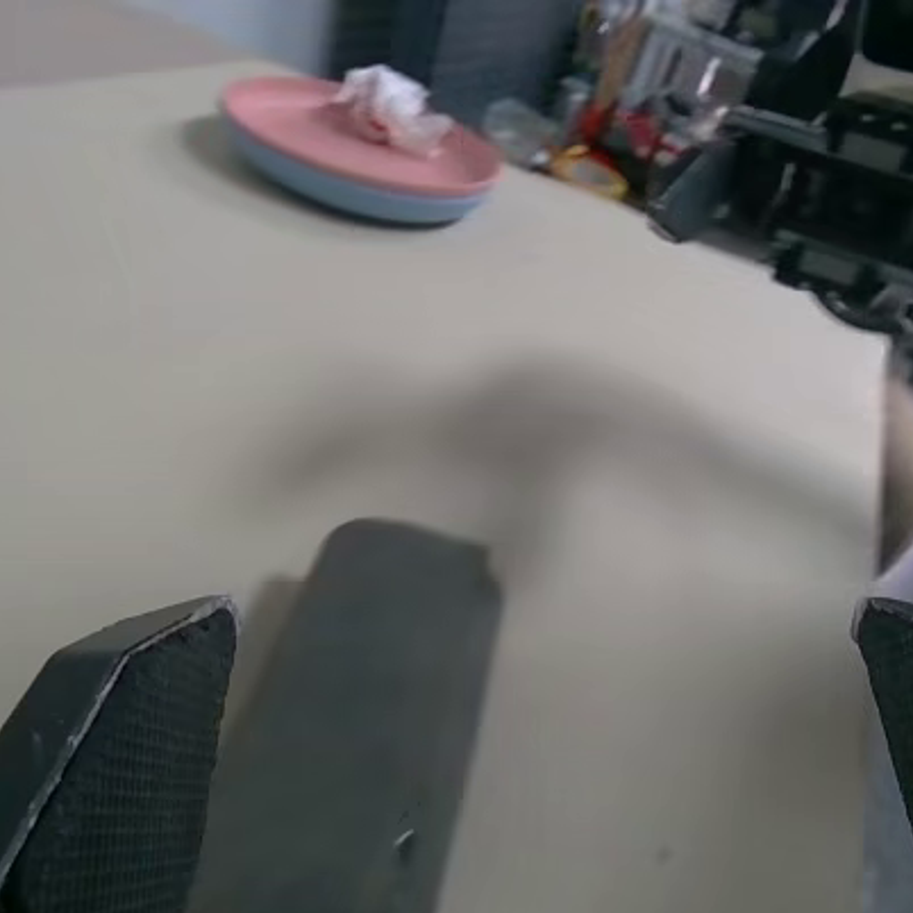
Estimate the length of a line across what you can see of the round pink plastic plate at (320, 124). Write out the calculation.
Real span ≈ 18.7 cm
Endpoints: (223, 91), (492, 182)
Span in pixels = √((492 − 223)² + (182 − 91)²) = 284 px
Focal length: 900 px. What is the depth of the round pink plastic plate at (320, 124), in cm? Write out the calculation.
Depth = focal length × real span / span in pixels = 900 × 18.7 / 284 = 59.3 cm
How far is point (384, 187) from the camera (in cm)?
54.0
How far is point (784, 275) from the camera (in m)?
0.300
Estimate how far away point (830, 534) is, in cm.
42.2
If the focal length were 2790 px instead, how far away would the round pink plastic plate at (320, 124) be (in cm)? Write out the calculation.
Depth = focal length × real span / span in pixels = 2790 × 18.7 / 284 = 183.7 cm
